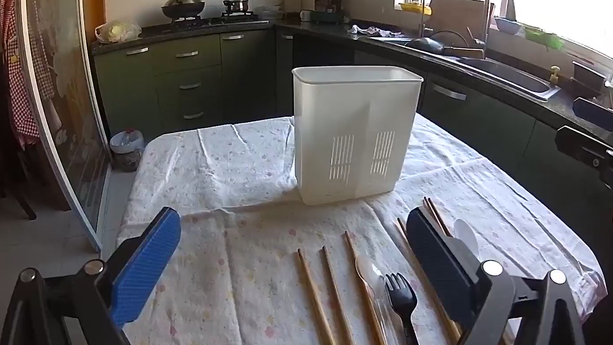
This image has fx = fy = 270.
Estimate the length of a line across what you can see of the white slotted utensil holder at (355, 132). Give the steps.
Actual size ≈ 16.6 cm
Opposite edges: (357, 66), (360, 197)
Apparent size = √((360 - 357)² + (197 - 66)²) = 131 px
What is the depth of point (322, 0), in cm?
189.7
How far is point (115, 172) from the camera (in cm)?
153.3
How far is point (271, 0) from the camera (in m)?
2.279
